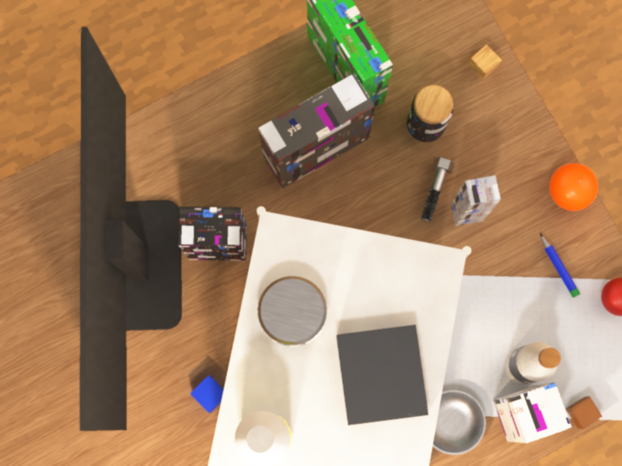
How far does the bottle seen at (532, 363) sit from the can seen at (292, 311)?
0.51 metres

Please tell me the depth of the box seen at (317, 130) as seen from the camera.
1.79 metres

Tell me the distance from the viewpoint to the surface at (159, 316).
1.95 metres

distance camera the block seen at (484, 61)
1.99 metres

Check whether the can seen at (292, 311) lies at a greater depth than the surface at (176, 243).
No

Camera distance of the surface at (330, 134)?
1.81 metres

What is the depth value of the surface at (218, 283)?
1.97 metres

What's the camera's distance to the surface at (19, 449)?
1.92 metres

